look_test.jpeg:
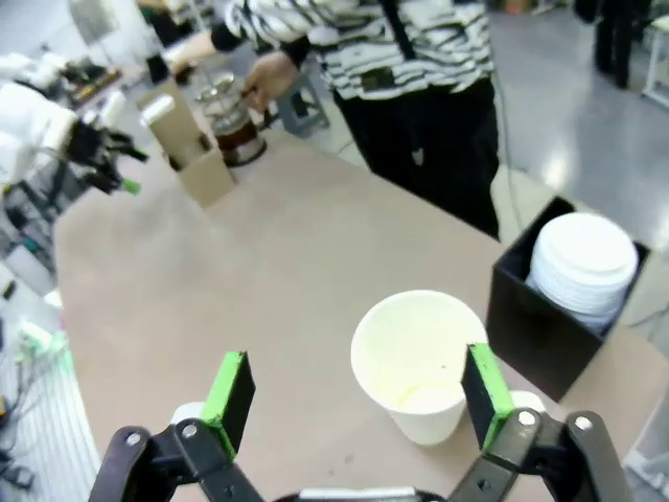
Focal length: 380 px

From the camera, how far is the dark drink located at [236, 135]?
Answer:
about 70.6 cm
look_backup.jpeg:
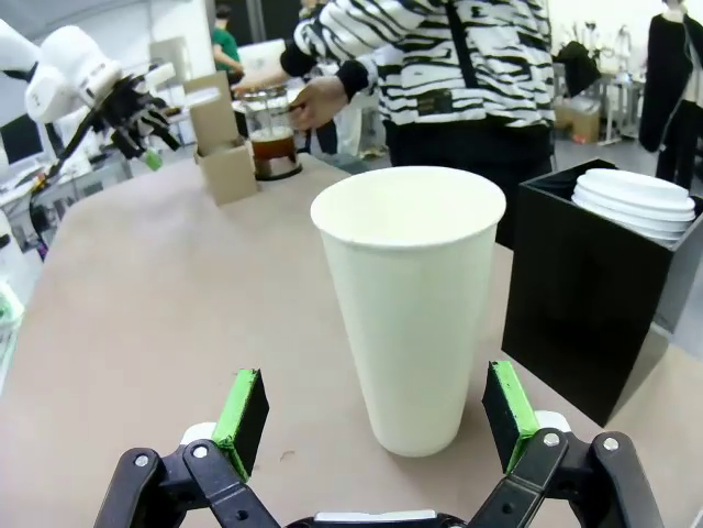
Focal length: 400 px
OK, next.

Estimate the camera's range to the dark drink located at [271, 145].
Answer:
about 72.4 cm
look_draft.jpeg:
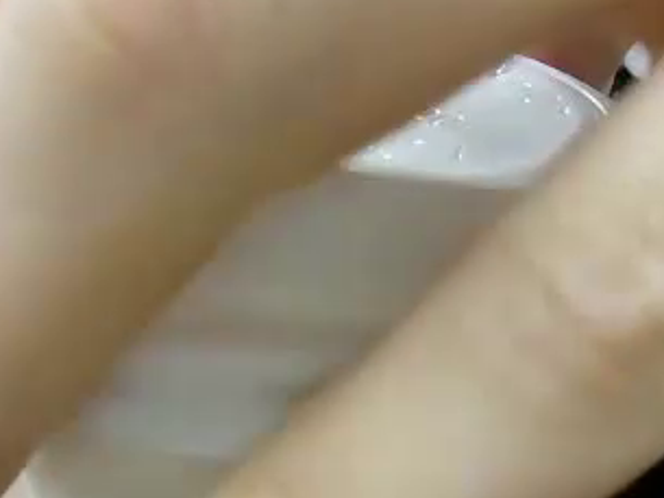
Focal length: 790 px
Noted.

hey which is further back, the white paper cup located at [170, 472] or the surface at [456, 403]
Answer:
the white paper cup located at [170, 472]
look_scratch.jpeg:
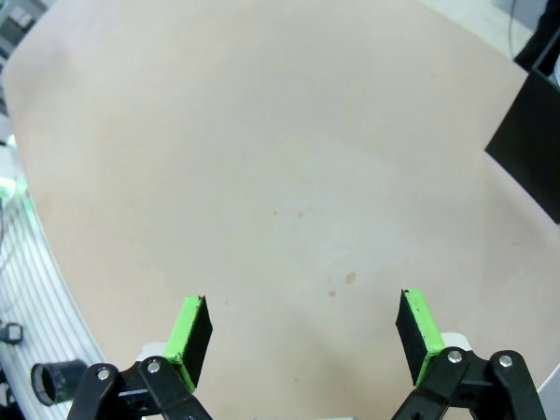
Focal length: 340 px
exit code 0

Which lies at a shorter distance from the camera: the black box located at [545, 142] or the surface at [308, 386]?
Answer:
the black box located at [545, 142]
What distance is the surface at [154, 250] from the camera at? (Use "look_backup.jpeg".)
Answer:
about 55.3 cm
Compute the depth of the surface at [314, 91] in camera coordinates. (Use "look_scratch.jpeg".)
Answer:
about 36.4 cm
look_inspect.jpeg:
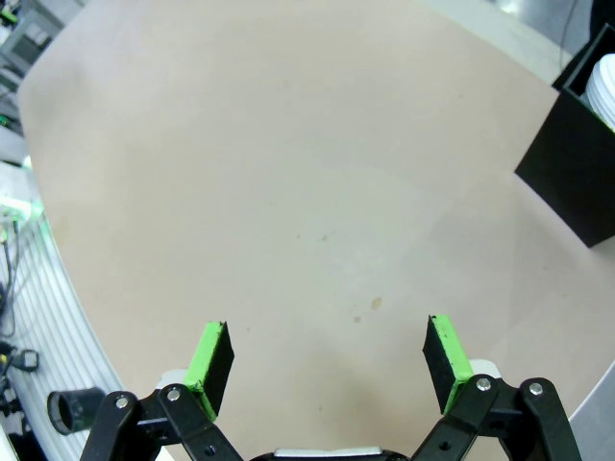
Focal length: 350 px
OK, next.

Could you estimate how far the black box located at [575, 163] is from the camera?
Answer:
about 21.0 cm
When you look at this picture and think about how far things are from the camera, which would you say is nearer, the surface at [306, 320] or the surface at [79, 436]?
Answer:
the surface at [306, 320]
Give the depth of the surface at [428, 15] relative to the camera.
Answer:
about 36.3 cm
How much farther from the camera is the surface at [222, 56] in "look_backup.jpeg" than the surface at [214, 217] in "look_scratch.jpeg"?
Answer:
328.9 cm
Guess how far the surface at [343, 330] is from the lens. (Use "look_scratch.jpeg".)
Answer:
about 29.7 cm
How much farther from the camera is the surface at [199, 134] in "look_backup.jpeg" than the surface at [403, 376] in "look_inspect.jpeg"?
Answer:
39.0 cm
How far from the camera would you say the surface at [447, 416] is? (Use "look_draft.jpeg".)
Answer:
about 5.1 cm
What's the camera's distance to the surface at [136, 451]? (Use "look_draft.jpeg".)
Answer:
about 7.2 cm
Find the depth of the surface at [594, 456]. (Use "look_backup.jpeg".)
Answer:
about 7.8 cm
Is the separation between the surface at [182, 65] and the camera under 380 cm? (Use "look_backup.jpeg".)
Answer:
no
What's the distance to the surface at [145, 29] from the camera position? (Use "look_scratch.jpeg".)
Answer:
about 47.9 cm
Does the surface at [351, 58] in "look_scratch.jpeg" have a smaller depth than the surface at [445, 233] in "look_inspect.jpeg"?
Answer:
no
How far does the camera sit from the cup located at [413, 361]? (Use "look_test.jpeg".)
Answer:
about 32.3 cm
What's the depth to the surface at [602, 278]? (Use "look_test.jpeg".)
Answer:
about 25.7 cm
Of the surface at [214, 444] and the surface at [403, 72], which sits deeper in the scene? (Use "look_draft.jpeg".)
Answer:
the surface at [214, 444]
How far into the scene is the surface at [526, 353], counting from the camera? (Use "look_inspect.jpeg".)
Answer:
about 26.2 cm
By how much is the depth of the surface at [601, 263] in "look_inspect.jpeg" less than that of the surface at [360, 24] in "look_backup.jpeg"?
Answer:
24.7 cm
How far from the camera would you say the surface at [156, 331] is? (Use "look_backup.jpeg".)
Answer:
about 38.4 cm
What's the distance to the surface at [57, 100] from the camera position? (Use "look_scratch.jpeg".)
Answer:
about 50.5 cm
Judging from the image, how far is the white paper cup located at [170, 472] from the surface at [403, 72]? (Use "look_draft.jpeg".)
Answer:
about 4.5 cm
